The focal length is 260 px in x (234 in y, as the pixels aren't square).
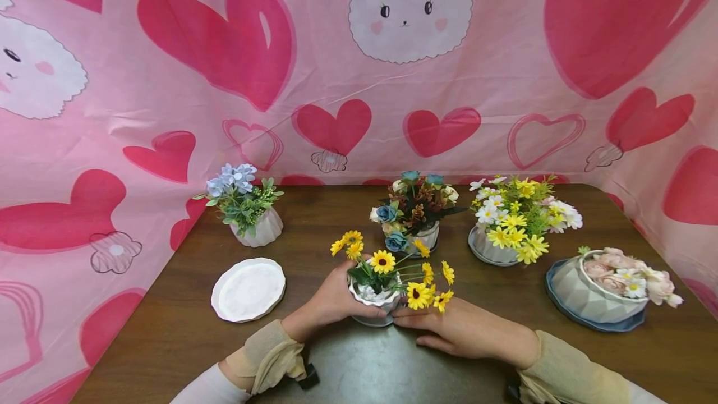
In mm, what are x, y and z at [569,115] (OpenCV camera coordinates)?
(409, -184, 507)

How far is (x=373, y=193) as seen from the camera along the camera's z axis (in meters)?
0.689

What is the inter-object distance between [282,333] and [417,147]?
463mm

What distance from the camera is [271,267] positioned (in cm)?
51.9

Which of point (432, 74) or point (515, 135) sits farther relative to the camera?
point (515, 135)

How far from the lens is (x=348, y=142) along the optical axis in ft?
1.869

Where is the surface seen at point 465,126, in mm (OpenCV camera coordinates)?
(217, -170, 535)

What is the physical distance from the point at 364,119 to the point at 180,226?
0.497 meters

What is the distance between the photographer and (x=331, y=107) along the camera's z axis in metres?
0.494

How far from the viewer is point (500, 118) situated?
51.5cm

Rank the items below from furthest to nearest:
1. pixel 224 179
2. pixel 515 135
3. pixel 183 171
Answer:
pixel 183 171 → pixel 515 135 → pixel 224 179

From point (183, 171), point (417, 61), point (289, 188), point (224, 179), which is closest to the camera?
point (417, 61)

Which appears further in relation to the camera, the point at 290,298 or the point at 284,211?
the point at 284,211

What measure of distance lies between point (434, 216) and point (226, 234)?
1.577ft

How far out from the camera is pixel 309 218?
638 millimetres

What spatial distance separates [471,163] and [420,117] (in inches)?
7.53

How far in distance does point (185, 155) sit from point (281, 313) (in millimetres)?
435

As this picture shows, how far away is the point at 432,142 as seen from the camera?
56.6 centimetres

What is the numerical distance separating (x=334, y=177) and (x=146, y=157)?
0.394m

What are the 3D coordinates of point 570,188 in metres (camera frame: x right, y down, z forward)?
(0.519, -0.034, 0.640)

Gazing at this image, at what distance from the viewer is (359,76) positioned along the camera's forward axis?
444 millimetres

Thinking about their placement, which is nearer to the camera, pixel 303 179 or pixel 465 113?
pixel 465 113

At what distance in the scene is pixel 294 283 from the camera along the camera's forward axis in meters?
0.512
